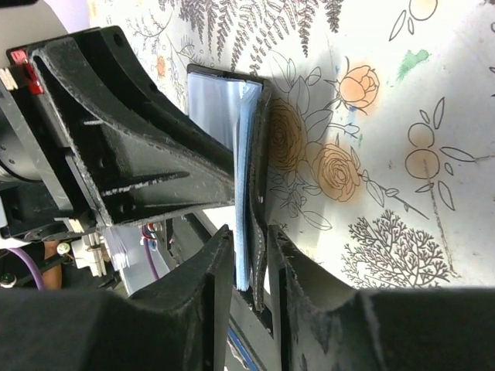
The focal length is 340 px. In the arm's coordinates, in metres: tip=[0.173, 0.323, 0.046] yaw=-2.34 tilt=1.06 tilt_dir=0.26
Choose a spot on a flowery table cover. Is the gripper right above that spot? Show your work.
Flowery table cover: at (423, 188)
Going straight down, the gripper lands at: (260, 227)
Gap right in the picture ≈ 0.051 m
Gap up in the picture ≈ 0.028 m
Picture right, in the arm's axes = (cos(yaw), sin(yaw)) = (cos(-2.34), sin(-2.34)) = (-0.696, -0.718)
Picture up, in the arm's axes = (-sin(yaw), cos(yaw)) = (0.718, -0.696)
Move = gap right × picture right + gap up × picture up = 0.051 × (-0.696, -0.718) + 0.028 × (0.718, -0.696) = (-0.015, -0.056) m
Target = tip + move = (0.173, 0.323) + (-0.015, -0.056) = (0.158, 0.267) m
Distance to move = √((-0.015)² + (-0.056)²) = 0.058 m
Lined up (within 0.02 m)? 0.058 ≥ 0.02, so no
